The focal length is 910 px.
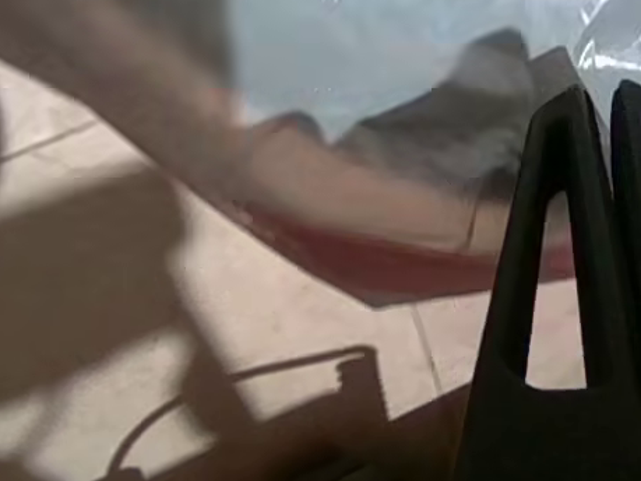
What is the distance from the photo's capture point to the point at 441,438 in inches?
22.35

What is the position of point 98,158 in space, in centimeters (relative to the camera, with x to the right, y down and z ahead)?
(-8.7, -3.4, 39.5)

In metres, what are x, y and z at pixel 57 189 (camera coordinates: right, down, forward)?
(-0.102, -0.022, 0.396)

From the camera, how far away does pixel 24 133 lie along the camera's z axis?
379mm

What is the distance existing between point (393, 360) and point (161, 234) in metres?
0.158

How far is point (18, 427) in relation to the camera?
17.62 inches

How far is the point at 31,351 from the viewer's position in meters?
0.430

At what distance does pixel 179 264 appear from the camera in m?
0.435

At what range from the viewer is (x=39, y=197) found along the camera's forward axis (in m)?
0.394

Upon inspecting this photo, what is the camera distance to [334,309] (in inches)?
19.00

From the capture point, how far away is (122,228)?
0.415 meters

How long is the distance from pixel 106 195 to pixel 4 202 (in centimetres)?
3.7

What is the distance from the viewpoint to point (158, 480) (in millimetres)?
494

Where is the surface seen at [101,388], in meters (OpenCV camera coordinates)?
(-0.096, 0.065, 0.452)
